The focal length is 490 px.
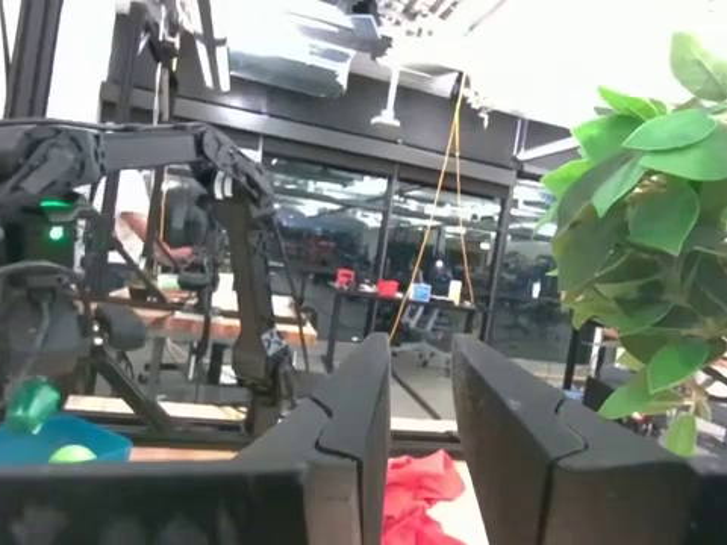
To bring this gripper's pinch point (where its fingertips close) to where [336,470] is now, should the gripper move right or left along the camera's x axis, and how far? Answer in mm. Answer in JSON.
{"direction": "left", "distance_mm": 18}

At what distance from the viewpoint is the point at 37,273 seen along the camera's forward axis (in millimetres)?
411

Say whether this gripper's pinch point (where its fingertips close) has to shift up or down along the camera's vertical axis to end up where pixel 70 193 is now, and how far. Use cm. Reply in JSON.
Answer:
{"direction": "up", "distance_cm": 8.6}

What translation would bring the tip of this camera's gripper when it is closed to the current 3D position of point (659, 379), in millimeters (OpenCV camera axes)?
(94, 22, 68)

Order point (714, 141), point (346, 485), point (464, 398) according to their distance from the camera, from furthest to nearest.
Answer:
point (714, 141) → point (464, 398) → point (346, 485)

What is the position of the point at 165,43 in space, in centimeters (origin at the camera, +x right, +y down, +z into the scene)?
(-96.2, -112.1, 243.1)

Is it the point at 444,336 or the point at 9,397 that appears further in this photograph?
the point at 444,336

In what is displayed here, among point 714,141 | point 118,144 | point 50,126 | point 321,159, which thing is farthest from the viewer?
point 321,159

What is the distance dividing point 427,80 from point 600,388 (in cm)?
301.9

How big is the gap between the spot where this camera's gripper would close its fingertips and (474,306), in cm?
466.5

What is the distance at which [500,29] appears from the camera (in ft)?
11.52

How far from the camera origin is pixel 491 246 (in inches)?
187.83

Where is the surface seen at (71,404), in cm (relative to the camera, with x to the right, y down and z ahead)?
(-44.9, 20.4, 77.7)

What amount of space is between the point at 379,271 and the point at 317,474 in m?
4.62

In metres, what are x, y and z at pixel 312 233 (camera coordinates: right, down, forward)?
(-0.457, -0.354, 4.543)

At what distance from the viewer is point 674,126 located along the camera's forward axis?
0.17 meters

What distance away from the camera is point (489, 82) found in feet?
14.14

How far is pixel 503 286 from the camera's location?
4827 millimetres

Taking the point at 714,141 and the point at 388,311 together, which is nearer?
the point at 714,141

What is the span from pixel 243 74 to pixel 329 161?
3.314 feet

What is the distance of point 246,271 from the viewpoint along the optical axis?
0.67 metres

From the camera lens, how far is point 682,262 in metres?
0.20

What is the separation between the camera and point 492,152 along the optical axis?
4.70 m

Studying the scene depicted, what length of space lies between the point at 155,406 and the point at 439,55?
3.96 meters

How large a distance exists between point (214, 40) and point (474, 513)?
3432 millimetres

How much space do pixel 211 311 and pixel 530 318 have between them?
12.794ft

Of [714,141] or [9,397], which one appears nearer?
[714,141]
